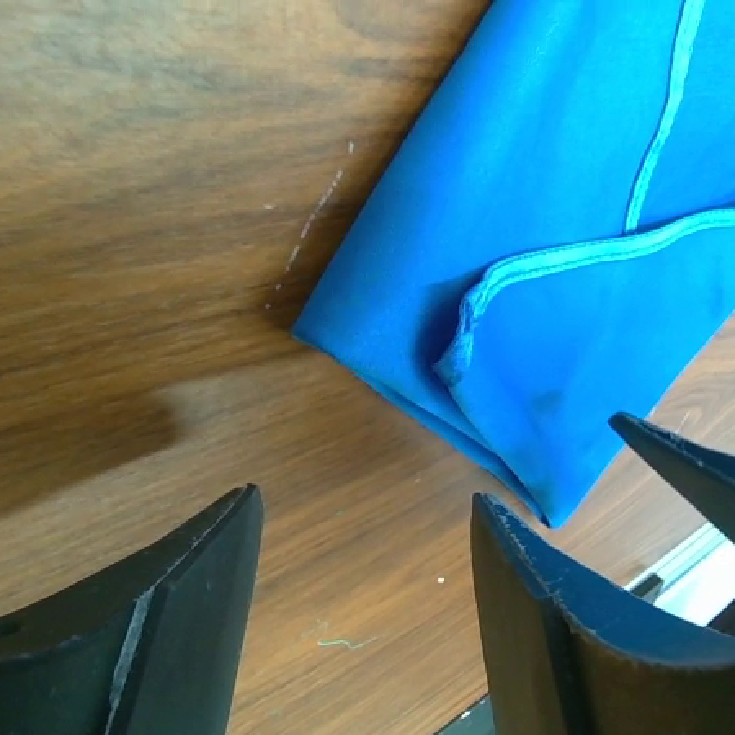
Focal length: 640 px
Operator: What is the lateral distance, with direction, from the gripper tips to the cloth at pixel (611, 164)? No need to be exact.
Robot: 8 centimeters right.
Operator: By how much should the gripper move forward to bring its tips level with the cloth? No need to be exact.
Robot: 11 centimeters.
